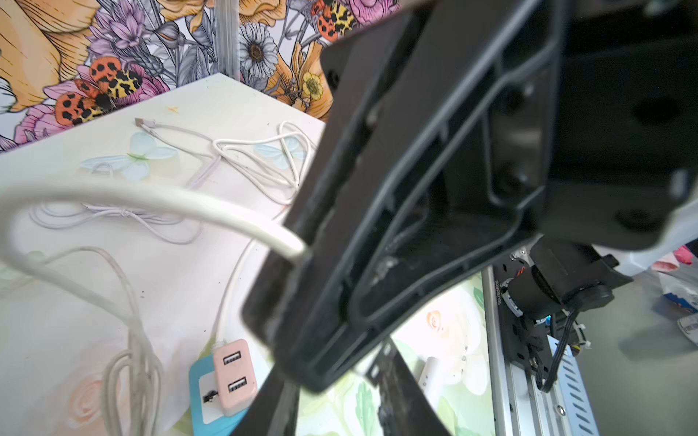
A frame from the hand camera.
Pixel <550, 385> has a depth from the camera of 304 mm.
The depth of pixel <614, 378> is 392 mm.
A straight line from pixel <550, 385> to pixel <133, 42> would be 809 mm long.
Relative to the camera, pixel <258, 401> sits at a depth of 67 mm.
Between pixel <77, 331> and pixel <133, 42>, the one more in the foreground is pixel <77, 331>.
